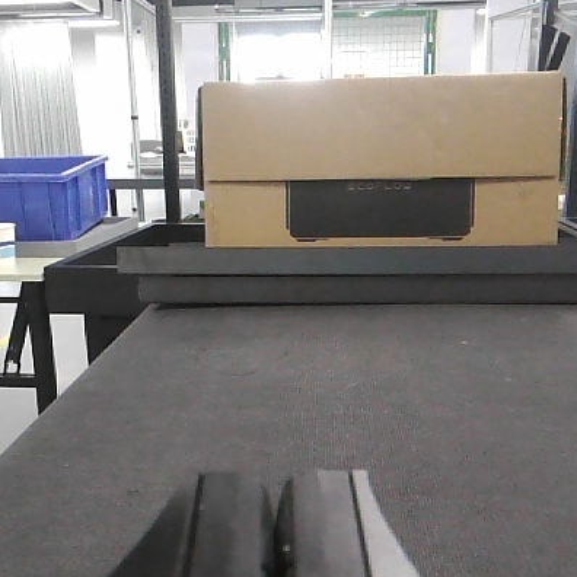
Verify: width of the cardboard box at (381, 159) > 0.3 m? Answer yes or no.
no
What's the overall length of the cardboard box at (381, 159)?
about 0.5 m
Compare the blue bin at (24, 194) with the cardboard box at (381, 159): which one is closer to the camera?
the cardboard box
